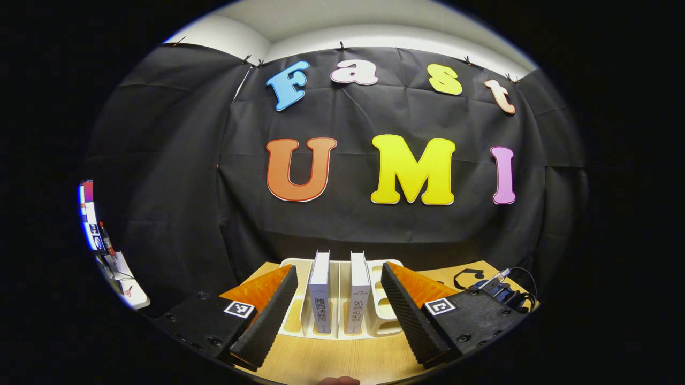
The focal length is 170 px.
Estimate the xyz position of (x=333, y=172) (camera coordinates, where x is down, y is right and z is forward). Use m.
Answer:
(-0.086, -0.029, 0.575)

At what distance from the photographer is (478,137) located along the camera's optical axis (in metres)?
0.491

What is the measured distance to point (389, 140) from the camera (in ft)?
1.778

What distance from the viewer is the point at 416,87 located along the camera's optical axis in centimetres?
52.6

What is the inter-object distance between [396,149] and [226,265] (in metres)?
0.907

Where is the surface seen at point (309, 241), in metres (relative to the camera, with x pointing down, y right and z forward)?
(0.198, -0.121, 0.600)

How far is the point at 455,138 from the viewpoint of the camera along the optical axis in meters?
0.511

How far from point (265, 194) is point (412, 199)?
0.532m

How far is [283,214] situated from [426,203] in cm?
51.4

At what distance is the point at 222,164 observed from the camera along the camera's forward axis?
1.917 feet

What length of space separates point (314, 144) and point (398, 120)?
32.4 centimetres

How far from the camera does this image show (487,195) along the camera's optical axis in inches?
19.83

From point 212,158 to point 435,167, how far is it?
2.855ft

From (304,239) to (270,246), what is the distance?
0.161 metres

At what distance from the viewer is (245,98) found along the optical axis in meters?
0.581

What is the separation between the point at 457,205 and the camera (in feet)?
1.697

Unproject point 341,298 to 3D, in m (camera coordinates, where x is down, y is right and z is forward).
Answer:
(0.333, -0.003, 0.397)

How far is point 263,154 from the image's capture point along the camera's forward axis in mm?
586
